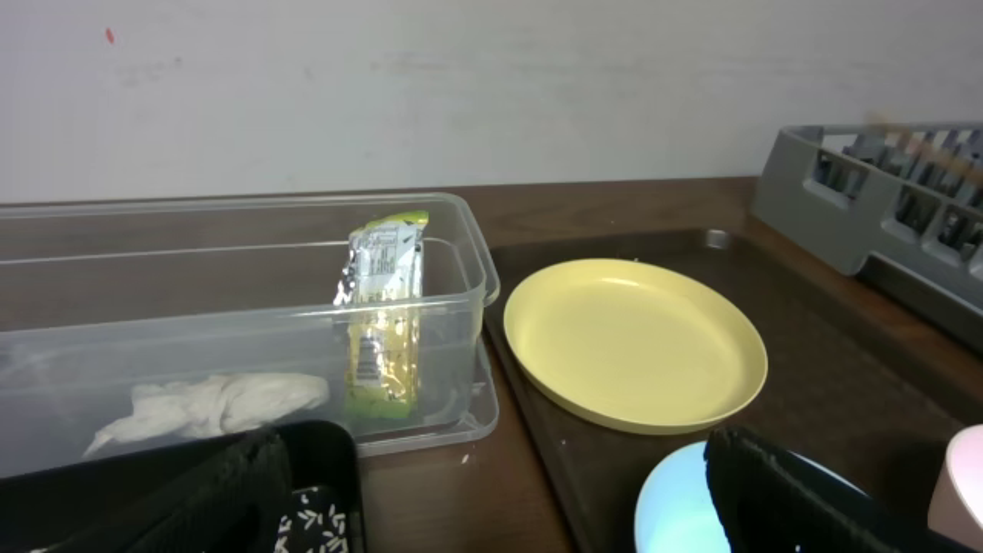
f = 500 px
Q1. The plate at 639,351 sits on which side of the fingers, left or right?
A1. right

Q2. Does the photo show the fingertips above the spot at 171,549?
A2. yes

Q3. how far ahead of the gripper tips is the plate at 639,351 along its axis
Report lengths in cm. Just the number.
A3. 23.3

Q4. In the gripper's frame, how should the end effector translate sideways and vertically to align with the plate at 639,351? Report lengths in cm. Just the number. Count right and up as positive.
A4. 10.6, -13.6

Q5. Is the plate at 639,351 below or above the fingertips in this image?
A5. above

